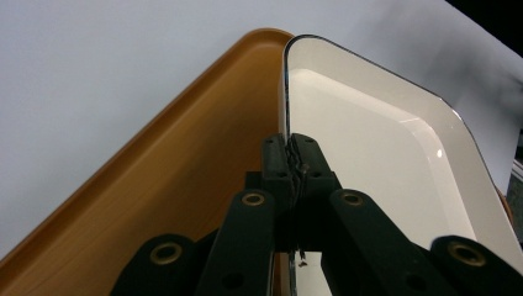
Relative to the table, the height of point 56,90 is 0.000 m.
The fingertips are 0.076 m off the table.
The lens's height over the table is 0.179 m.
